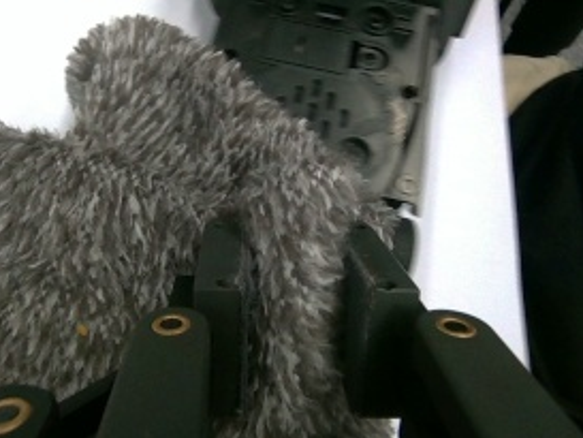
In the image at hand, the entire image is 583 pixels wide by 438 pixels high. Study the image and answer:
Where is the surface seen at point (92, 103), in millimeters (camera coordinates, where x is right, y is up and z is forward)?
(-42, 24, 93)

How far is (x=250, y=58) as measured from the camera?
0.435 feet

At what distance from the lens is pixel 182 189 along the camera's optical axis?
9.4cm

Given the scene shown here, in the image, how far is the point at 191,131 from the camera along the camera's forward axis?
96mm

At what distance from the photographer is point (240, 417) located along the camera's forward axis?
78mm

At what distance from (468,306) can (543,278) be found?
0.374ft

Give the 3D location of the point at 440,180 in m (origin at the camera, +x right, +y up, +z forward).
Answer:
(0.053, 0.014, 0.172)

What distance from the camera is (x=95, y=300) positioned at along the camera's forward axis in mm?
88

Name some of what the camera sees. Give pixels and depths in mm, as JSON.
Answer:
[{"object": "cloth", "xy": [56, 242], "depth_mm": 89}, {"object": "car", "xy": [336, 60], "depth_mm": 135}]

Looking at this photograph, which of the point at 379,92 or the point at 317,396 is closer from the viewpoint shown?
the point at 317,396

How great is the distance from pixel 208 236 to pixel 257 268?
11mm

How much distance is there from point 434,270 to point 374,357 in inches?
3.58

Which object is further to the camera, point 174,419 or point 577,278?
point 577,278

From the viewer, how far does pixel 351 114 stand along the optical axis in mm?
130

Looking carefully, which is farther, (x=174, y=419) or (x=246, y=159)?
(x=246, y=159)

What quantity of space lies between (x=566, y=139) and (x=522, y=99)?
65 millimetres

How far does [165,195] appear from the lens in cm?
9.3

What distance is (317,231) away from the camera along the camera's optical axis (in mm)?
86
